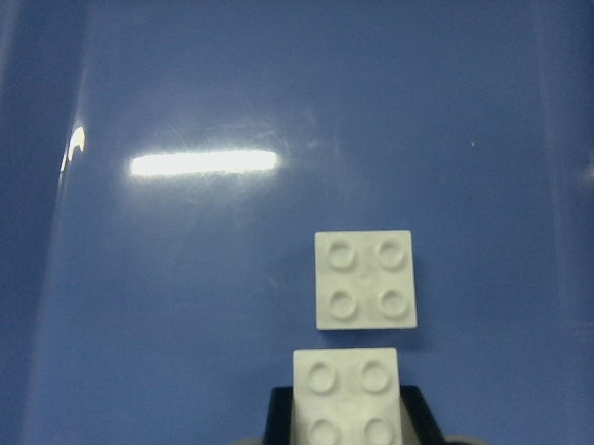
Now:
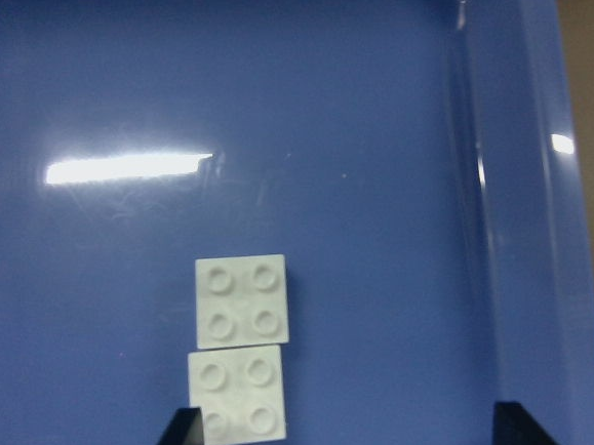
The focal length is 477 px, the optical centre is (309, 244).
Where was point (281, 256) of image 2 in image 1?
[408, 232]
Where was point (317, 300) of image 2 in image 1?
[439, 285]
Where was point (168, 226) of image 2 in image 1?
[279, 199]
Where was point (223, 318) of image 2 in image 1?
[345, 296]
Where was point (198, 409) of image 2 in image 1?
on the gripper
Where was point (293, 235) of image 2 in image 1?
[413, 212]
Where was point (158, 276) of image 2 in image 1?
[267, 251]
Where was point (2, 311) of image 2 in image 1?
[107, 282]
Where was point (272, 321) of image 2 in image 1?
[399, 303]
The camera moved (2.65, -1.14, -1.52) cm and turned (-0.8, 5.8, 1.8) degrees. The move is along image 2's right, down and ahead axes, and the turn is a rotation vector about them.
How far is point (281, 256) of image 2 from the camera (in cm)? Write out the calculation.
Match in image 1: (408, 232)
Lens distortion: small
With the camera's turn undone = (408, 232) rotated by (0.8, -5.8, -1.8) degrees = (358, 223)
Parallax in x = 358 − 281 = 77 px
Pixels from centre = 358 − 309 = 49 px
Depth = (focal length × move right − pixels from centre × move ahead) ÷ parallax = (477 × 2.65 − 49 × (-1.52)) ÷ 77 = (1264.05 − (-74.48)) ÷ 77 = 1338.53 ÷ 77 = 17.4 cm
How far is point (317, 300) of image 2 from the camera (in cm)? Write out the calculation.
Match in image 1: (439, 285)
Lens distortion: small
With the camera's turn undone = (439, 285) rotated by (0.8, -5.8, -1.8) degrees = (389, 274)
Parallax in x = 389 − 317 = 72 px
Pixels from centre = 389 − 309 = 80 px
Depth = (focal length × move right − pixels from centre × move ahead) ÷ parallax = (477 × 2.65 − 80 × (-1.52)) ÷ 72 = (1264.05 − (-121.6)) ÷ 72 = 1385.65 ÷ 72 = 19.2 cm
